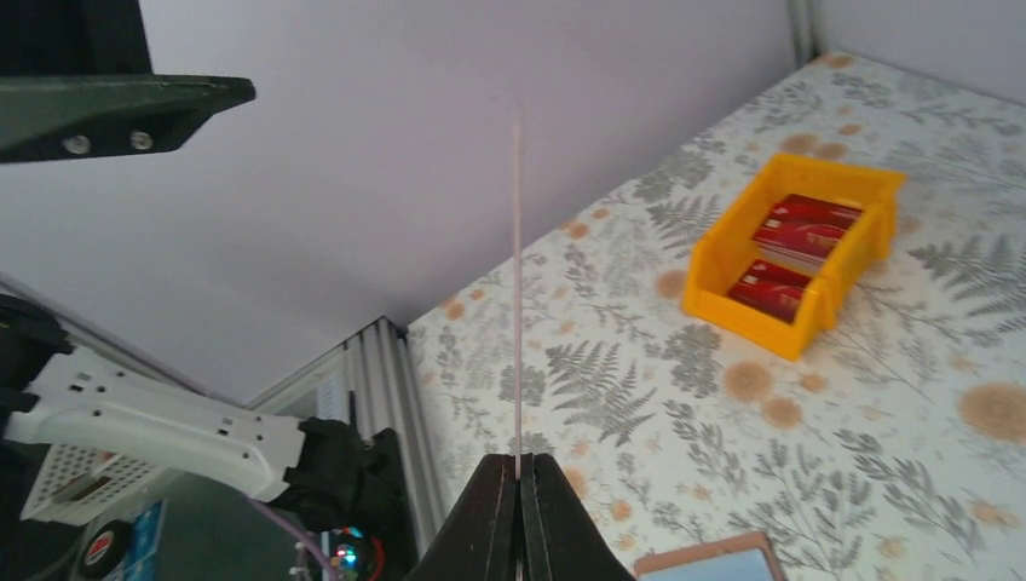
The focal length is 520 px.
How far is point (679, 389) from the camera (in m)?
0.50
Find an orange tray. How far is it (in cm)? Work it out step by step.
Position in the image: (853, 187)
Opposite edges: (731, 331), (854, 165)
Size in the image = √((854 - 731)² + (331 - 165)²) = 207 px
Real size ≈ 18.4 cm
Depth = focal length × real size / size in the image = 520 × 18.4 / 207 = 46.2 cm
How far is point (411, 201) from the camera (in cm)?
69.5
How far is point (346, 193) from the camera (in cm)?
66.0
